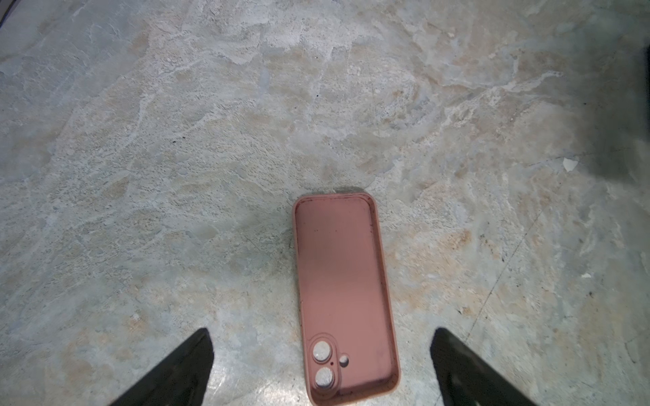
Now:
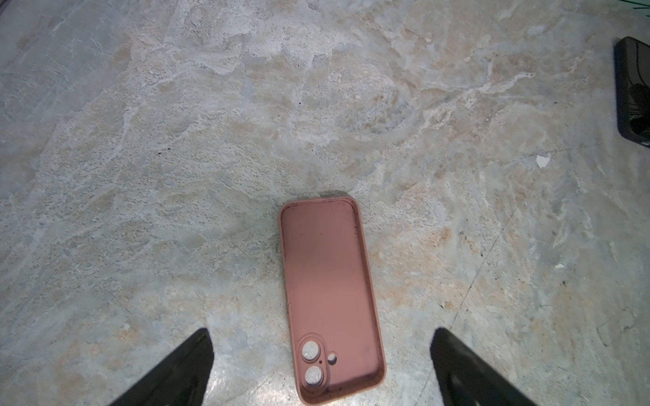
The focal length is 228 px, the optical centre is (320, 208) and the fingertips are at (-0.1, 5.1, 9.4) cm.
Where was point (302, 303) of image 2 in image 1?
[314, 301]
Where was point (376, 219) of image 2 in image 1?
[393, 218]
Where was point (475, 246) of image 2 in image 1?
[496, 250]
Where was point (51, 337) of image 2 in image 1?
[61, 323]
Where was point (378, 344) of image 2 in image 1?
[392, 348]
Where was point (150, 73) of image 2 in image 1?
[167, 60]
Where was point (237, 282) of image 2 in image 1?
[248, 277]
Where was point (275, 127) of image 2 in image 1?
[291, 119]
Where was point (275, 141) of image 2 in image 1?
[291, 134]
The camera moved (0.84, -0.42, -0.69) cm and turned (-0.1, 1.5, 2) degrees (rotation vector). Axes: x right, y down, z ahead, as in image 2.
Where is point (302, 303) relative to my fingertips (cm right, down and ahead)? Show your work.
In image 1: (314, 301)
Lens distortion: small
Corrected for the turn = (314, 301) rotated by (0.1, -1.5, -2) degrees = (311, 301)
Parallax in x = 311 - 302 = 9 px, too small to triangulate
Depth by eye ≈ 19.3 cm
Right of the camera ≈ -1.5 cm
Down from the camera ≈ 7.4 cm
Offset = (right, down, depth) - fingertips = (-1.5, 7.4, 19.3) - (-0.1, 5.1, 9.4) = (-1.4, 2.3, 9.9) cm
Is that point where the fingertips would close? no
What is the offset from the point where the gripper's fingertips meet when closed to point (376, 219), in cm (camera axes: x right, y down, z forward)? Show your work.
In image 1: (393, 218)
Lens distortion: small
Corrected for the turn = (393, 218) rotated by (0.1, -1.5, -2) degrees = (387, 215)
Parallax in x = 387 - 376 = 11 px
Pixels from centre = 387 - 320 = 67 px
Depth = (focal length × move right - pixels from centre × move ahead) / parallax = (228 × 0.84 - 67 × (-0.69)) / 11 = (191.52 - (-46.23)) / 11 = 237.75 / 11 = 21.6 cm
Right of the camera = (x - centre x) × depth / focal length = (376 - 320) × 21.6 / 228 = 5.3 cm
Down from the camera = (y - centre y) × depth / focal length = (219 - 208) × 21.6 / 228 = 1.0 cm
Offset = (right, down, depth) - fingertips = (5.3, 1.0, 21.6) - (-0.1, 5.1, 9.4) = (5.4, -4.1, 12.2) cm
Is that point where the fingertips would close? no
